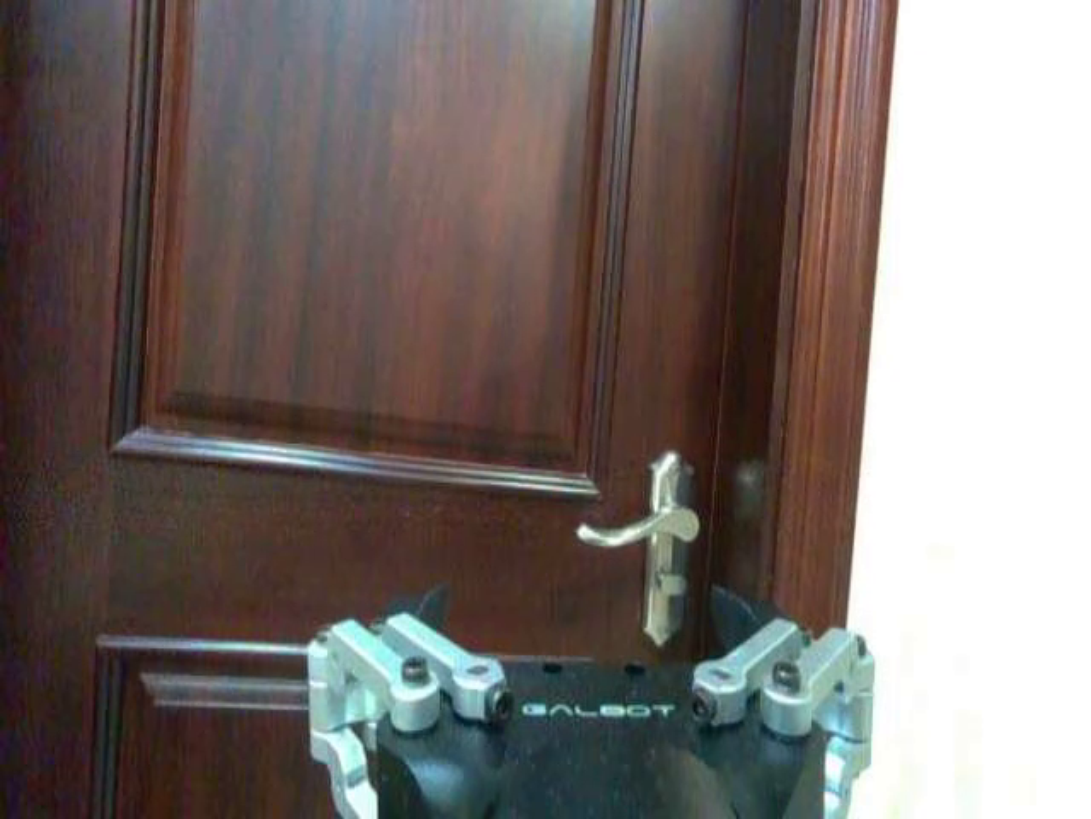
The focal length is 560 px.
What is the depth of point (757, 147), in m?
0.522
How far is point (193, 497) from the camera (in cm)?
47.6
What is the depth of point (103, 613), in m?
0.466
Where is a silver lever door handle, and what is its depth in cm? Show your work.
Location: (675, 521)
Endpoints: (576, 531), (697, 523)
Apparent size = sqrt((697 - 576)^2 + (531 - 523)^2) = 121 px
True size ≈ 11.2 cm
Distance = focal length * true size / apparent size = 560 * 11.2 / 121 = 51.8 cm
